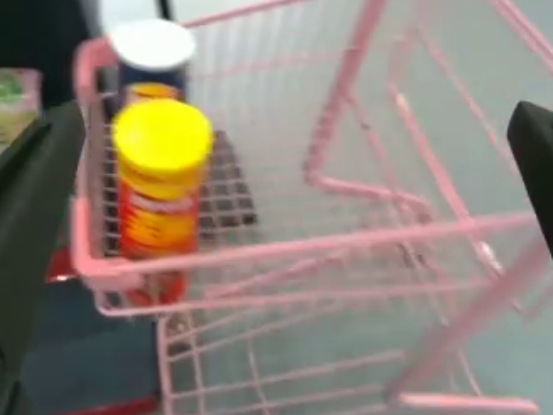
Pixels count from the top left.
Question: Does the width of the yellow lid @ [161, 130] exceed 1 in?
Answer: Yep

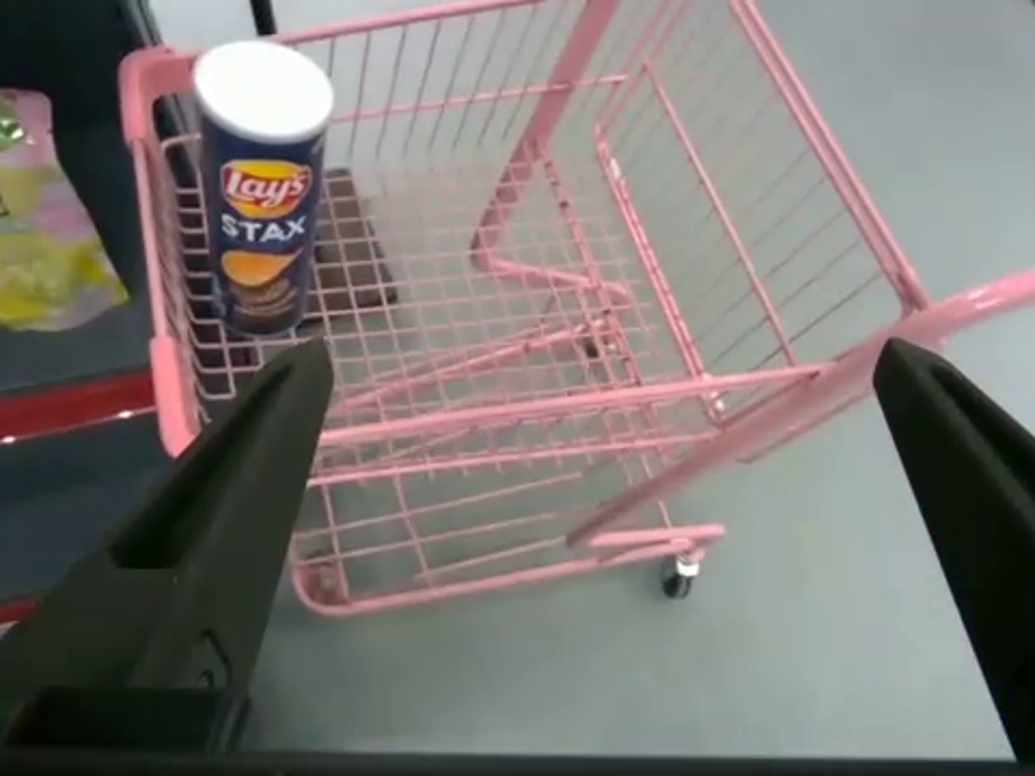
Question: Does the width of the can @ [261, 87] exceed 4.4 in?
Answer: Nope

